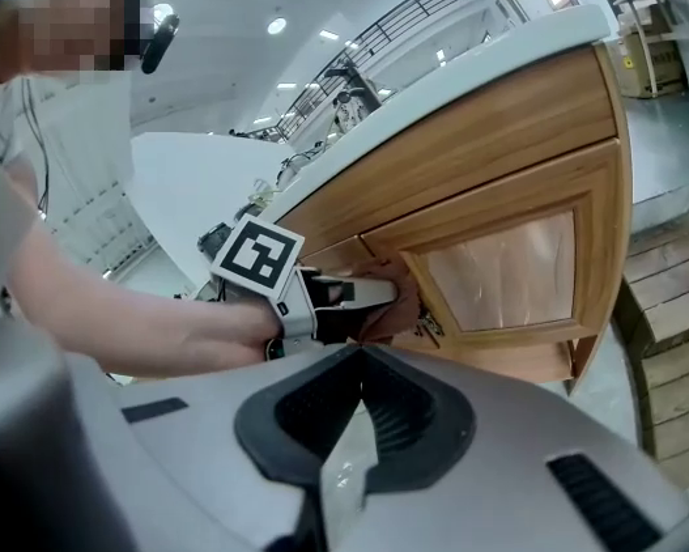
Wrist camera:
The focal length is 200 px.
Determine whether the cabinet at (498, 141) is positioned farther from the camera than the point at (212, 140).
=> No
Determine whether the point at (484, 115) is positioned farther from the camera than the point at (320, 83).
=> No
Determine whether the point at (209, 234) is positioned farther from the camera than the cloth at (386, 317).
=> Yes
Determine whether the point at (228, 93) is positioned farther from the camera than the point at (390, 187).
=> Yes
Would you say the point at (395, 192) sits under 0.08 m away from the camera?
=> No
